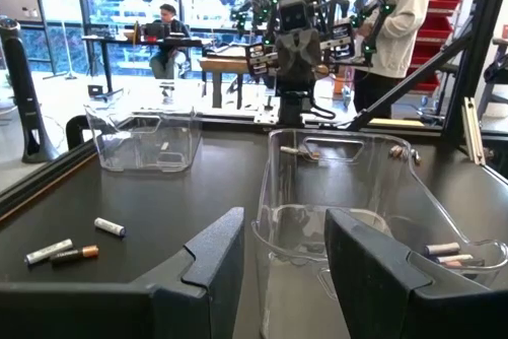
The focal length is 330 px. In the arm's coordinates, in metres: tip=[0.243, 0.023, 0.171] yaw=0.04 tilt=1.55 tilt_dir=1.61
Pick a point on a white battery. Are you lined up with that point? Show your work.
White battery: at (41, 255)
Where the gripper would land if lowered straight down: below the image
Offset right in the image ≈ -0.227 m
Offset up in the image ≈ 0.178 m
Image right, in the arm's axes = (cos(yaw), sin(yaw)) = (cos(0.04), sin(0.04)) = (0.999, 0.040)
Image up, in the arm's axes = (-sin(yaw), cos(yaw)) = (-0.040, 0.999)
Move = offset right · image right + offset up · image up = -0.227 · (0.999, 0.040) + 0.178 · (-0.040, 0.999) = (-0.234, 0.169) m
Target = tip + move = (0.243, 0.023) + (-0.234, 0.169) = (0.009, 0.192) m
Distance to move = √((-0.234)² + 0.169²) = 0.289 m
Lined up (within 0.02 m)? 0.289 ≥ 0.02, so no
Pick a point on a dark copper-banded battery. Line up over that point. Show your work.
Dark copper-banded battery: at (87, 252)
Where the gripper would land if lowered straight down: below the image
Offset right in the image ≈ -0.183 m
Offset up in the image ≈ 0.185 m
Image right, in the arm's axes = (cos(yaw), sin(yaw)) = (cos(0.04), sin(0.04)) = (0.999, 0.040)
Image up, in the arm's axes = (-sin(yaw), cos(yaw)) = (-0.040, 0.999)
Move = offset right · image right + offset up · image up = -0.183 · (0.999, 0.040) + 0.185 · (-0.040, 0.999) = (-0.190, 0.177) m
Target = tip + move = (0.243, 0.023) + (-0.190, 0.177) = (0.053, 0.200) m
Distance to move = √((-0.190)² + 0.177²) = 0.260 m
Lined up before the move (within 0.02 m)? 0.260 ≥ 0.02, so no
